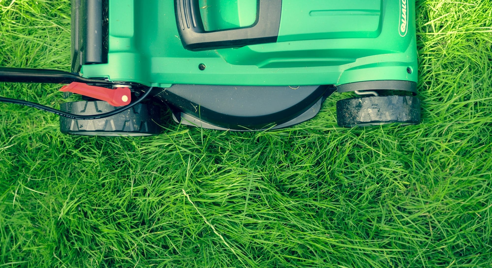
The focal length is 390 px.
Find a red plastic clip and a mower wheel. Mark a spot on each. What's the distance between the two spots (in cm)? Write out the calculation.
Red plastic clip: pixel (100, 93), depth ≈ 57.7 cm
Mower wheel: pixel (113, 123), depth ≈ 62.8 cm
Offset in the image plane ≈ 4.3 cm
Depth offset = 62.8 - 57.7 = 5.1 cm
Total distance = √(offset in the image plane² + depth offset²) = √(4.3² + 5.1²) = 6.7 cm
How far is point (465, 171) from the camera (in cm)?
70.0
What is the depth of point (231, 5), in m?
0.57
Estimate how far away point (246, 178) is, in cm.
70.2
